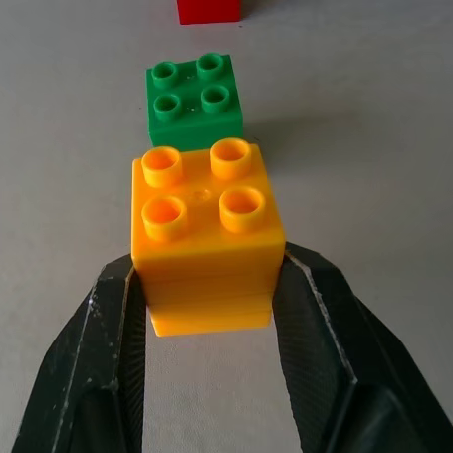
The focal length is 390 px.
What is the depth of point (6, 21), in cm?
23.7
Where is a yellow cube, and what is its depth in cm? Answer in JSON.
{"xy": [206, 234], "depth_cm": 8.5}
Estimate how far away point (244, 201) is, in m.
0.087
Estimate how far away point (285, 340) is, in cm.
8.9
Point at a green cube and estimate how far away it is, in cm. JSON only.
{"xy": [193, 100], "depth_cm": 13.1}
